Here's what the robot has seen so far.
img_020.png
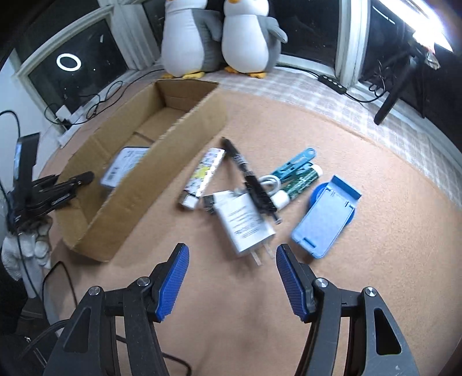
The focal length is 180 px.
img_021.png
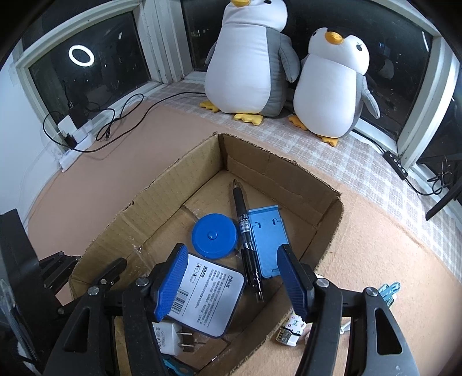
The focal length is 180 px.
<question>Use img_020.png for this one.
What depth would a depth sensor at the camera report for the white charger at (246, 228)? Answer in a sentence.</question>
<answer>The distance between the camera and the white charger at (246, 228) comes out to 14.9 cm.</answer>
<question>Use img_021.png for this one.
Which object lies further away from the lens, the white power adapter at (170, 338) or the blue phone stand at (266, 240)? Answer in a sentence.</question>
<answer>Between the white power adapter at (170, 338) and the blue phone stand at (266, 240), the object deeper in the scene is the blue phone stand.</answer>
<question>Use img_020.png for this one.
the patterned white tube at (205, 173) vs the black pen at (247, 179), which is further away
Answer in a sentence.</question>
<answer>Seen from the camera, of the patterned white tube at (205, 173) and the black pen at (247, 179) the further one is the patterned white tube.</answer>
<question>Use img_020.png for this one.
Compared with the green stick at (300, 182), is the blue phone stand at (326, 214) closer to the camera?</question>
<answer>yes</answer>
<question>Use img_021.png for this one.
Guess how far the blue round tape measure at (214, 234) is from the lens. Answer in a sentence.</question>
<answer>Measured from the camera, the blue round tape measure at (214, 234) is 18.5 cm away.</answer>
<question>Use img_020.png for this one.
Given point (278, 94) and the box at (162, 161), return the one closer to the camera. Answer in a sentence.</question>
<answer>Point (278, 94) and the box at (162, 161) differ in depth, and the closer of them is the box at (162, 161).</answer>
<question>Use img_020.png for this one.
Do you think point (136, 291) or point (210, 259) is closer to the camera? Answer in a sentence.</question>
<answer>Weighing point (136, 291) against point (210, 259) for camera distance, the nearer is point (136, 291).</answer>
